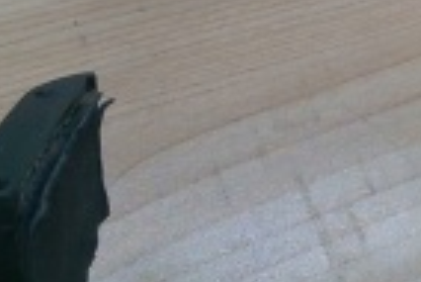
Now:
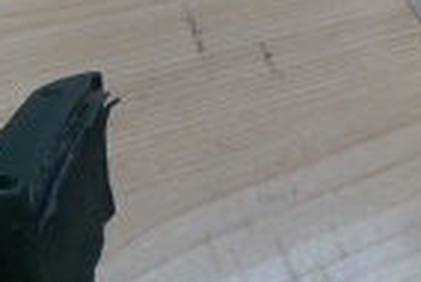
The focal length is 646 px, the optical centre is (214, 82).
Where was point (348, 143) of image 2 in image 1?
[378, 66]
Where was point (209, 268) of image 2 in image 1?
[216, 203]
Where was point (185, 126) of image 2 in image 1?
[190, 42]
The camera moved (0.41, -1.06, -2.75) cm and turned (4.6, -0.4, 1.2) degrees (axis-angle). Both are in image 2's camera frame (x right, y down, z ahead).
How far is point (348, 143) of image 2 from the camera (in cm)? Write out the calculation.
In image 1: (378, 66)
Lens distortion: small
With the camera's turn undone = (378, 66) rotated by (-4.6, 0.4, -1.2) degrees = (383, 114)
Parallax in x = 383 - 348 = 35 px
Pixels from centre = 383 - 214 = 169 px
Depth = (focal length × move right - pixels from centre × move ahead) / parallax = (646 × 0.41 - 169 × (-2.75)) / 35 = (264.86 - (-464.75)) / 35 = 729.61 / 35 = 20.8 cm
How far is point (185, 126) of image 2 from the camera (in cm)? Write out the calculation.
In image 1: (190, 42)
Lens distortion: small
With the camera's turn undone = (190, 42) rotated by (-4.6, 0.4, -1.2) degrees = (194, 94)
Parallax in y = 94 - 126 = -32 px
Pixels from centre = 94 - 82 = 12 px
Depth = (focal length × move down - pixels from centre × move ahead) / parallax = (646 × (-1.06) - 12 × (-2.75)) / (-32) = (-684.76 - (-33)) / (-32) = -651.76 / (-32) = 20.4 cm
